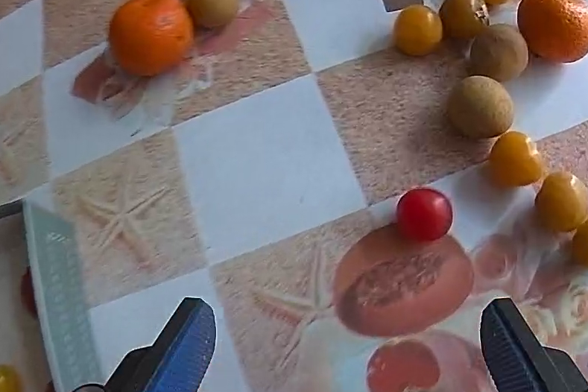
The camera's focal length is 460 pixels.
<question>how wide the red cherry tomato at 423,211 is? Measure in metres. No need to be exact.</question>
<answer>0.02 m</answer>
<question>Using depth, how far is the brown fruit at 481,103 from the red cherry tomato at 423,211? Measure in metres. No need to be exact.</question>
<answer>0.05 m</answer>
<question>Distance of the brown fruit at 481,103 from the lens? Measure in metres. No need to be exact.</question>
<answer>0.17 m</answer>
